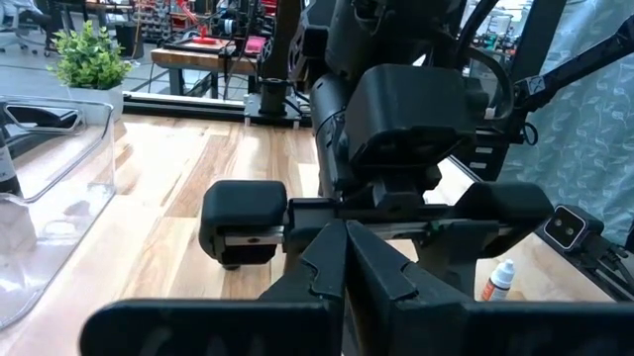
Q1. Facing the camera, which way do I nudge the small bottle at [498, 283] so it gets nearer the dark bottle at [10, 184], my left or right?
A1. Right

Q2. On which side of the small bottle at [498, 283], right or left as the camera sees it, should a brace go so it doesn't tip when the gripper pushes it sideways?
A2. Right

